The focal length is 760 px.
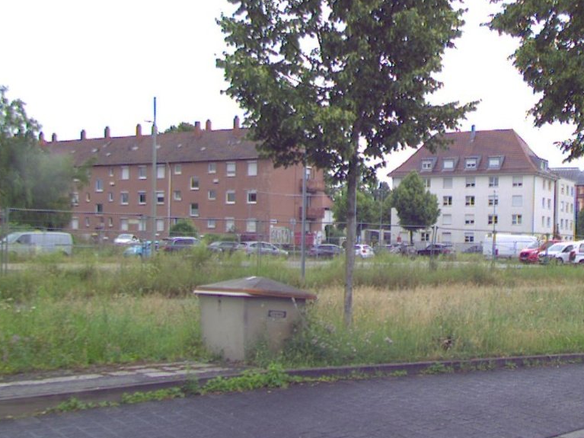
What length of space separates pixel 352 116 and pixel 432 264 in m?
17.1

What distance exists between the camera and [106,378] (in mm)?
7241

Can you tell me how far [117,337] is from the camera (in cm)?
920

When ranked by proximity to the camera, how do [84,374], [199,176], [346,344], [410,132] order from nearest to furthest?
[84,374], [346,344], [410,132], [199,176]

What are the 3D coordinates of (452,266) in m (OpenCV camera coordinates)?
(5.47, 1.55, 25.08)

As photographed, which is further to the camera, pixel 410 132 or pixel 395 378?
pixel 410 132

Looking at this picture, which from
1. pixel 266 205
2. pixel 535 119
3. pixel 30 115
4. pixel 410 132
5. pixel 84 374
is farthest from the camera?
pixel 266 205

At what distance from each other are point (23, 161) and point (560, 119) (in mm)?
56426

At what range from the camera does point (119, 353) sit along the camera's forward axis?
8570 millimetres

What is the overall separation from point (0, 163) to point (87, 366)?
60.4m

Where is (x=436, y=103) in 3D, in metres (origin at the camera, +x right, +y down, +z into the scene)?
(2.38, -1.82, 12.24)

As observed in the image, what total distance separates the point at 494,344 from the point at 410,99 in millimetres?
3869

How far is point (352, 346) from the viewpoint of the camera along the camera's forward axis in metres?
8.51

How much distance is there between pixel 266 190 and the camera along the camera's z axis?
75.7 metres

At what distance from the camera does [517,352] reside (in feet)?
30.8

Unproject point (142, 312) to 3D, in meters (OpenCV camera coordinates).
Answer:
(-2.00, 1.23, 10.52)

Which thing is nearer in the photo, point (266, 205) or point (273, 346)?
point (273, 346)

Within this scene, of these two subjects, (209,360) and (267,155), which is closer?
(209,360)

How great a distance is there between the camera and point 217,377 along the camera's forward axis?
7.50m

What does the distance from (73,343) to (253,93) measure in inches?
151

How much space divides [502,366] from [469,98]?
4.54 m

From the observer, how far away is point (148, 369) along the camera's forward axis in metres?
7.92

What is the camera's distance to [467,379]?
819 cm
